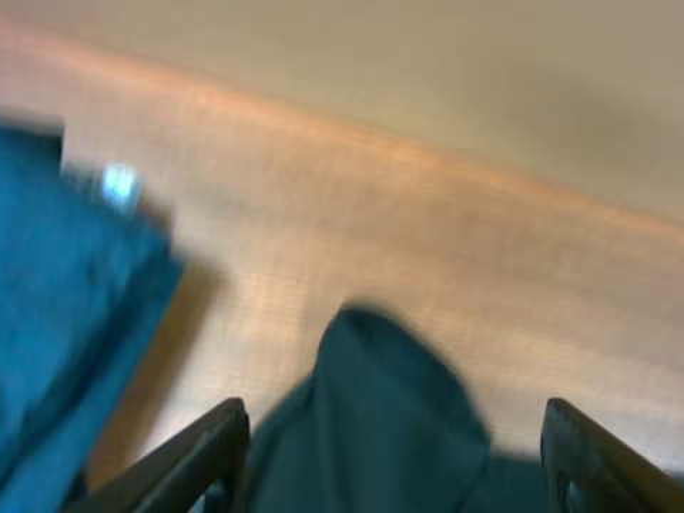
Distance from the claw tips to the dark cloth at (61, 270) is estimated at 214 mm.
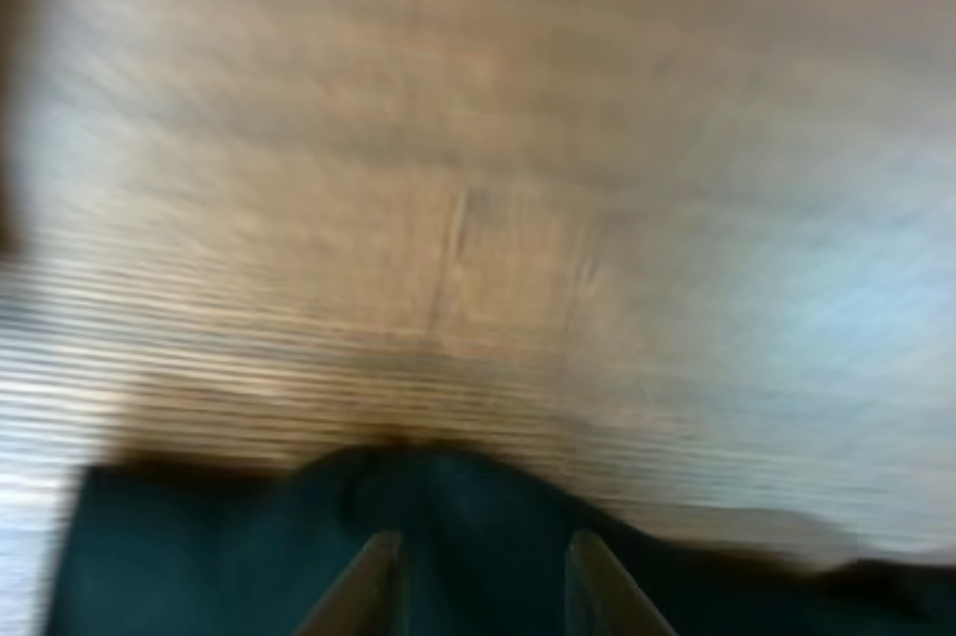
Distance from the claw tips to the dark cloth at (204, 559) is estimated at 100 mm.
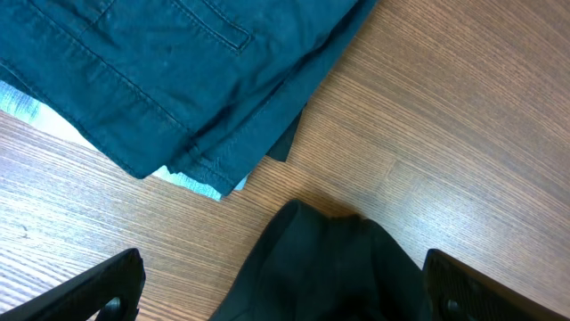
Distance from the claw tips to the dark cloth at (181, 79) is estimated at 118 mm.
